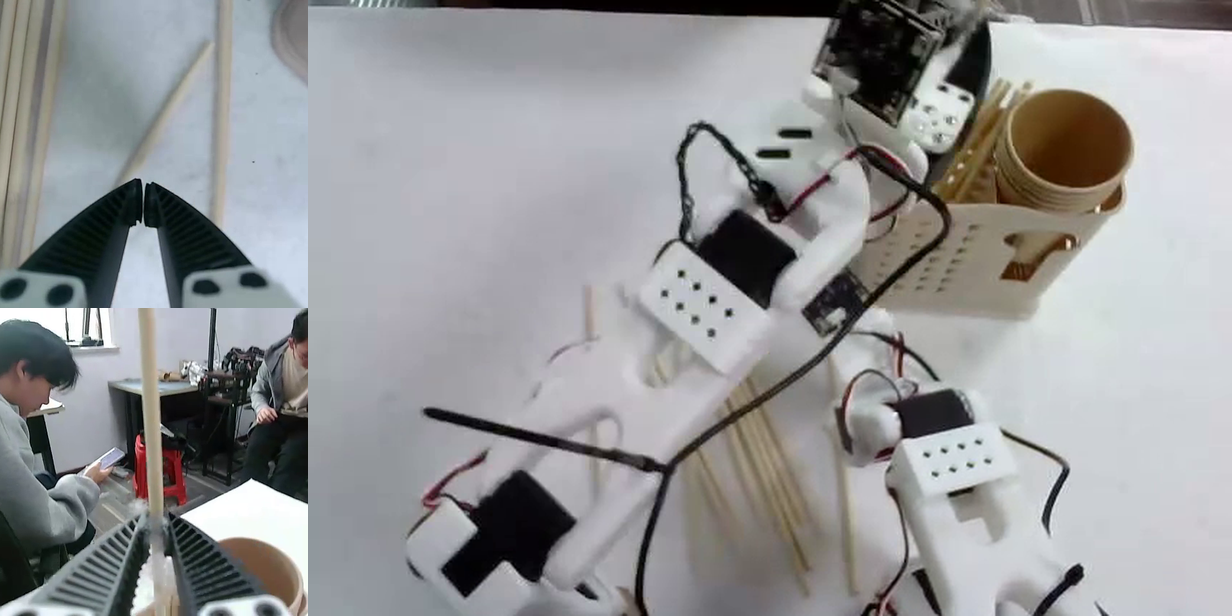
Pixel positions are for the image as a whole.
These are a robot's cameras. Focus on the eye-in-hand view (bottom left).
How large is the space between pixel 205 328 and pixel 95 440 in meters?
1.355

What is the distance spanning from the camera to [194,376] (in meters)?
2.161

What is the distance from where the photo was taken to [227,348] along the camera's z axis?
262.5 centimetres

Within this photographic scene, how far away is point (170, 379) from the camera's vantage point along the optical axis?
2.239 meters

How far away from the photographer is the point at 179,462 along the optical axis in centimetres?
191.4

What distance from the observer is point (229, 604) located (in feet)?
0.240

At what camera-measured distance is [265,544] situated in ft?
0.759

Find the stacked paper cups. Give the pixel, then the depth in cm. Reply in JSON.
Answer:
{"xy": [262, 565], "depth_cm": 23.4}

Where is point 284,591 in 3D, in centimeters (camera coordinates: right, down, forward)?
(9.9, 9.9, 21.7)

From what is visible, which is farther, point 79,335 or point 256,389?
point 79,335

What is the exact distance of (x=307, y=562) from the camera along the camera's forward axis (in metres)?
0.459

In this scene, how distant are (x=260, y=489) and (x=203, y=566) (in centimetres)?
63.3

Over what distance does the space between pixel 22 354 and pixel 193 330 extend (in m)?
2.060

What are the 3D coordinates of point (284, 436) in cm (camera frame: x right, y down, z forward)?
(67.8, -13.5, 148.1)

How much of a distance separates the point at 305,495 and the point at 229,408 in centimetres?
84.1

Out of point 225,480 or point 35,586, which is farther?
point 225,480

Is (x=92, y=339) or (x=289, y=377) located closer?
(x=289, y=377)

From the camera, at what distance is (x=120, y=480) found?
7.700ft
